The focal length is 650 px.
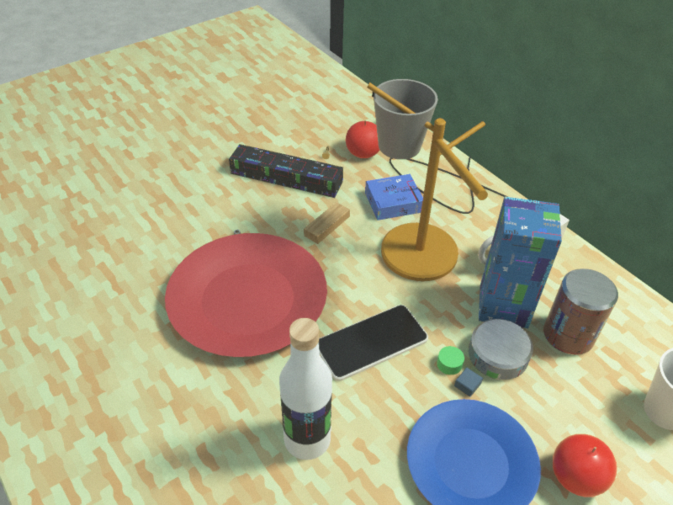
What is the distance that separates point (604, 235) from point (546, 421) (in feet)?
2.296

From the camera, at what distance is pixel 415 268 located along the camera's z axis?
102.5cm

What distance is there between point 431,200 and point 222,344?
0.370m

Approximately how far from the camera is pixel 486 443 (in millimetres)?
833

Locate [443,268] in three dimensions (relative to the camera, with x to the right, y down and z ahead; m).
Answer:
(0.169, 0.026, 1.025)

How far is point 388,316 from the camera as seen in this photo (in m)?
0.965

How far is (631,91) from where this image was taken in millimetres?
1227

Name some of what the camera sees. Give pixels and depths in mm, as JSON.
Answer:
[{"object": "can", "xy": [580, 310], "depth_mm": 865}, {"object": "block", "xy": [326, 222], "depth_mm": 1086}, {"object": "plate", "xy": [473, 456], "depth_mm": 820}]

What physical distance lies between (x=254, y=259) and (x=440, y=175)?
1.290 feet

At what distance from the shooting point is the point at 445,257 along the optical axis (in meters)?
1.042

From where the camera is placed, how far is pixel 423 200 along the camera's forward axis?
0.977 metres

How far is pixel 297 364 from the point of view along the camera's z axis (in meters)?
0.693

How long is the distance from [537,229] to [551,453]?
0.286 m

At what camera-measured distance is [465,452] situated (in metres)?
0.824

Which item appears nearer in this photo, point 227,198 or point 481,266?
point 481,266

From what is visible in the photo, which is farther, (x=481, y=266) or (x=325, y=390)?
(x=481, y=266)

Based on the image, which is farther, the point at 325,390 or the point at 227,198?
the point at 227,198

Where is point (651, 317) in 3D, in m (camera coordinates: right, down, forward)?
(0.476, 0.098, 0.983)
